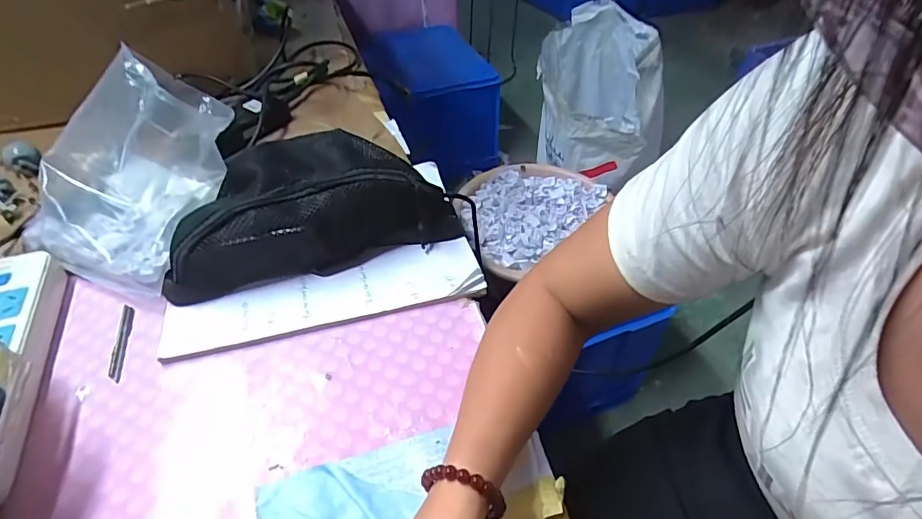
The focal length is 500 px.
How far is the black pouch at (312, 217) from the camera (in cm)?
49.9
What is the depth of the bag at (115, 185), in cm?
50.9
